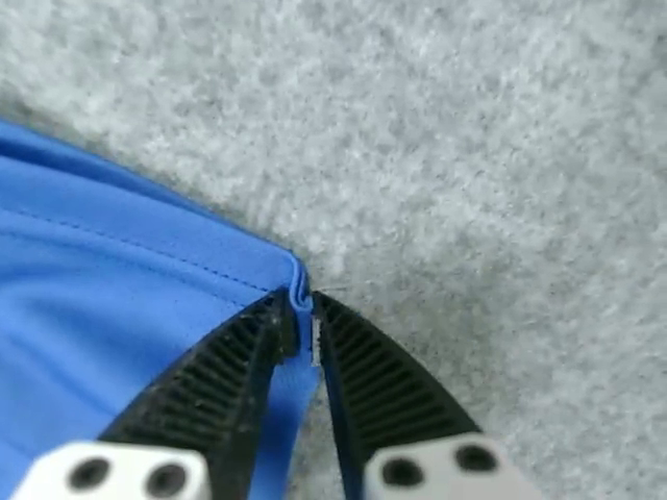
Is the distance from the camera to the surface at column 628, row 444 greater than the distance to the surface at column 134, row 271? Yes or no?
Answer:
Yes.
I need to know: is the surface at column 616, row 165 over 0.2m from the camera? Yes or no?
Answer:
No.
In this picture, how far from the camera is the surface at column 143, row 214? A rough figure will do. Reply in plain English.
Answer:
Its depth is about 0.11m.
